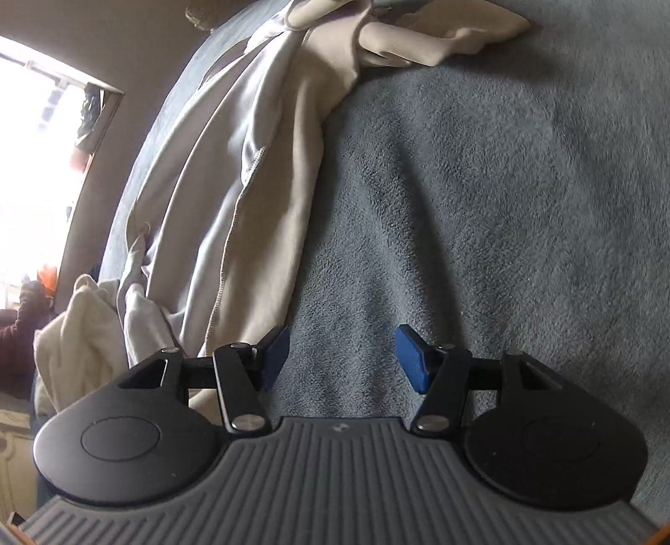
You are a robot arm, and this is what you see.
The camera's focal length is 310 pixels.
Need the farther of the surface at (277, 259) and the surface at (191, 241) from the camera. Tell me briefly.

Looks like the surface at (191, 241).

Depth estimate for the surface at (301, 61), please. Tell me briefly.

Roughly 251 mm.

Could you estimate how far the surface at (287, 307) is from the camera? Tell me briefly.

Roughly 227 mm.

